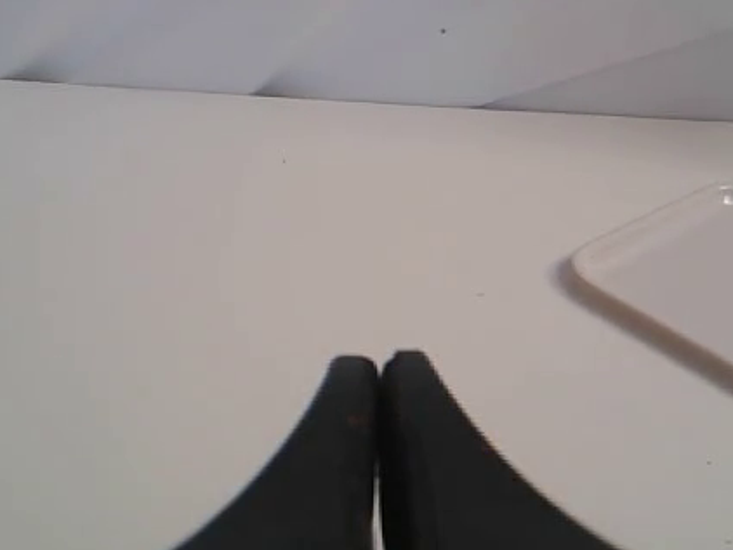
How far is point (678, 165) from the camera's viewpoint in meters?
0.619

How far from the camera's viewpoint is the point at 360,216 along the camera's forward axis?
1.759ft

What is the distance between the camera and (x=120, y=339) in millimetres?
425

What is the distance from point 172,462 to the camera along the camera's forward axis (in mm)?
361

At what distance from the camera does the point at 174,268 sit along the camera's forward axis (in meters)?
0.479

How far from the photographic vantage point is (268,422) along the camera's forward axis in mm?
383

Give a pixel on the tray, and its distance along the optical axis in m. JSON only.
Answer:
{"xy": [685, 280], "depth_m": 0.494}

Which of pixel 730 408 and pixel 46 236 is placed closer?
pixel 730 408

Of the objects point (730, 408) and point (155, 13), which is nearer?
point (730, 408)

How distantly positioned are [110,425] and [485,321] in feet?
0.634

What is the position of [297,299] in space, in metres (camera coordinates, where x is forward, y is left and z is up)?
(0.460, 0.037, -0.013)

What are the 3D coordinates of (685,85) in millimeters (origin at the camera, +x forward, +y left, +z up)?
(674, -253, 151)

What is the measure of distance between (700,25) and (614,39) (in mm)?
64

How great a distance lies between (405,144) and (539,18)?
14.3 cm

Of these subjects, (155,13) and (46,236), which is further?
(155,13)

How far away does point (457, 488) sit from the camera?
85 mm

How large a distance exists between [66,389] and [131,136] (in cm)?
27.1

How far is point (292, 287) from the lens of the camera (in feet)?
1.538
